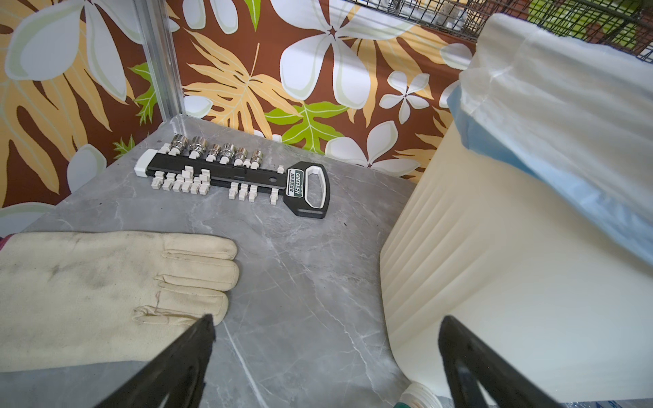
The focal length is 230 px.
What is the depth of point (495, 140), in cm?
13.8
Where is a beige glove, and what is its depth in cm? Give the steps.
Position in the image: (100, 296)
Endpoints: (118, 232), (119, 360)
Size in the image = √((119 - 118)² + (360 - 232)²) = 128 px
Actual size ≈ 13.7 cm
Distance = focal length · actual size / size in the image = 230 · 13.7 / 128 = 24.6 cm
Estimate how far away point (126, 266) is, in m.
0.26
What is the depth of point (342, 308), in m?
0.30
